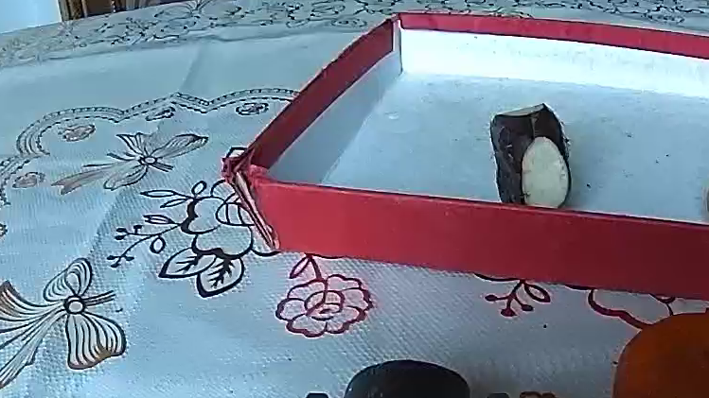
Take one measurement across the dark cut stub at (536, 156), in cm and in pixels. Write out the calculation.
Actual size ≈ 2.6 cm
Endpoints: (496, 162), (567, 153)
Apparent size = √((567 − 496)² + (162 − 153)²) = 72 px
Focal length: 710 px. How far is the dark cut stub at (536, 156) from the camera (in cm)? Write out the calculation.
Depth = focal length × actual size ÷ apparent size = 710 × 2.6 ÷ 72 = 25.6 cm
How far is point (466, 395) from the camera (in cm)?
14.4
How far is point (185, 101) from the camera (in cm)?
38.8
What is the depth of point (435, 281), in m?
0.24
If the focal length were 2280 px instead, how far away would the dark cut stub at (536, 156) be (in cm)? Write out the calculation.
Depth = focal length × actual size ÷ apparent size = 2280 × 2.6 ÷ 72 = 82.3 cm
